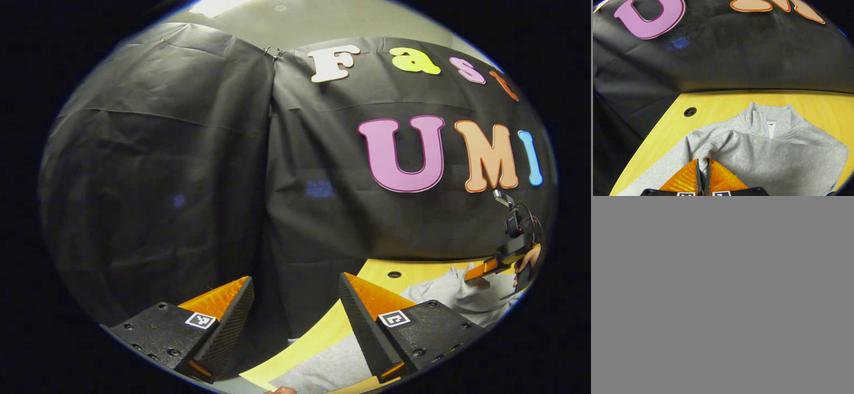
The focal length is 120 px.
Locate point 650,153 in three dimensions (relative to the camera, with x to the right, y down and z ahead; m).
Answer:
(-0.232, 0.201, 0.274)

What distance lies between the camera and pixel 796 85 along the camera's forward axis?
1.219 ft

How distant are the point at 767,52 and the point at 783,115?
220 mm

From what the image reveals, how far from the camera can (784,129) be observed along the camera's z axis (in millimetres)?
259

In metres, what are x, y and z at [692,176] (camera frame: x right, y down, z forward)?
(-0.026, 0.084, 0.083)

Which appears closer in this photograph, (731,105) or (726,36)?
(726,36)

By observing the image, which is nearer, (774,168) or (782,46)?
(774,168)

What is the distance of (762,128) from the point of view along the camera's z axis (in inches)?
11.26

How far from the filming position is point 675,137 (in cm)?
32.9

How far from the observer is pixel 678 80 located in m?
0.473

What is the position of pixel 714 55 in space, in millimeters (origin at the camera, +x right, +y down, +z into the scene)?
(-25, -170, 372)

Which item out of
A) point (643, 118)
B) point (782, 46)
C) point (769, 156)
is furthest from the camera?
point (643, 118)

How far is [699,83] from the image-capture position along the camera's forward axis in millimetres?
477

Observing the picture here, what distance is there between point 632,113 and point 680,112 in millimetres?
424

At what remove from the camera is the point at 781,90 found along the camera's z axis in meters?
0.425

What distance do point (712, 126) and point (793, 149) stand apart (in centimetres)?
23.7

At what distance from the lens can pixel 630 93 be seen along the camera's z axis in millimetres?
479

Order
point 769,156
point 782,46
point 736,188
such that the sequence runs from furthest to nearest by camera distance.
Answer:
point 782,46, point 769,156, point 736,188

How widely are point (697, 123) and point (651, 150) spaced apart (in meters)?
0.196

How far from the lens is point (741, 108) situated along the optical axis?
15.51 inches

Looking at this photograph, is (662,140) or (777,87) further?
(777,87)

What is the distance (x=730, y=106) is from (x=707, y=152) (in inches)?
11.26

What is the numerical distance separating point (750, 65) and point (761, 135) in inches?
9.97
